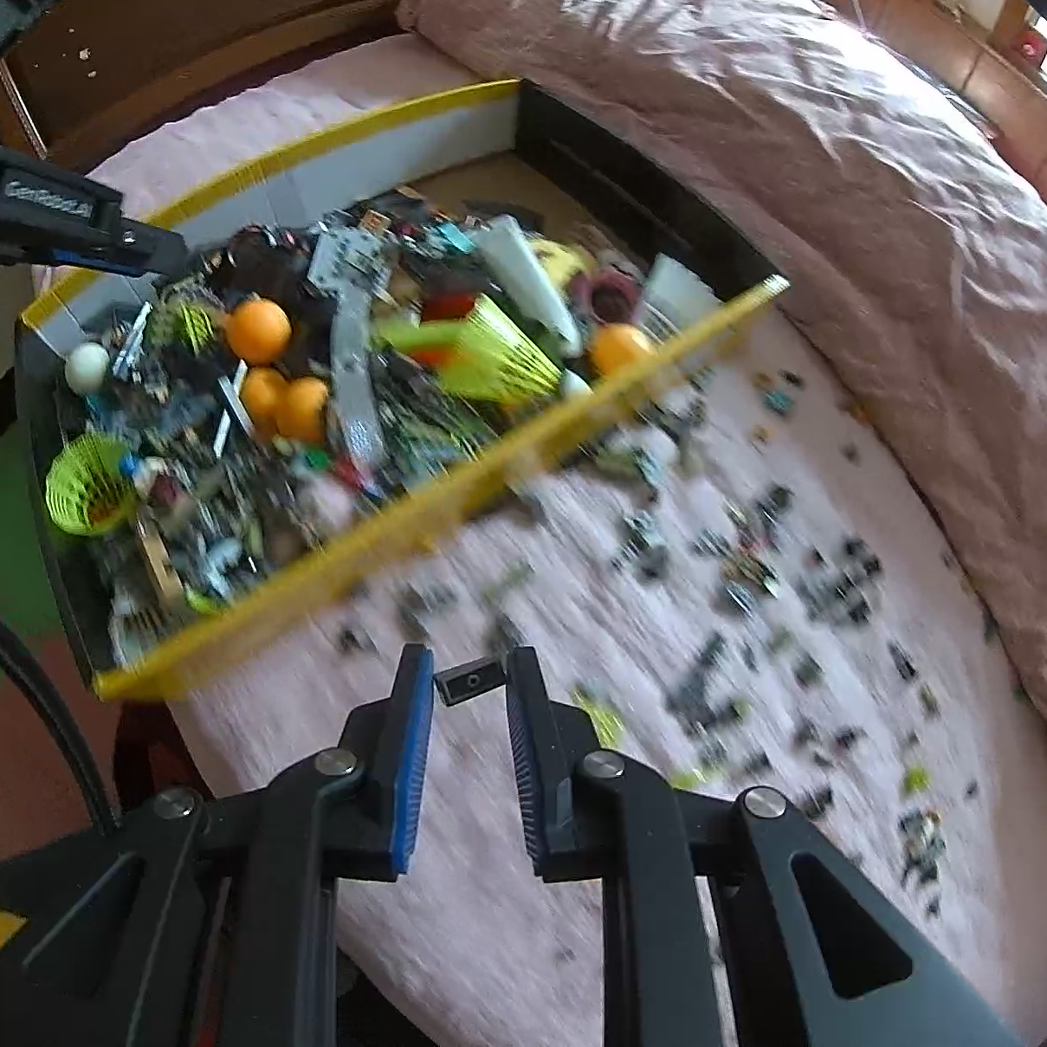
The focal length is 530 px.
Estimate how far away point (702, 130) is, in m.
0.37
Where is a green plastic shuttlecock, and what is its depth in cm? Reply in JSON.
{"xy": [492, 360], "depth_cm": 27.3}
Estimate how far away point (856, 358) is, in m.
0.33
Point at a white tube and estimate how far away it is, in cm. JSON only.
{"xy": [501, 243], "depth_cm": 33.2}
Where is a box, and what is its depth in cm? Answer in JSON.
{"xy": [501, 142], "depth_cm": 42.9}
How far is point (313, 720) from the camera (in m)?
0.28
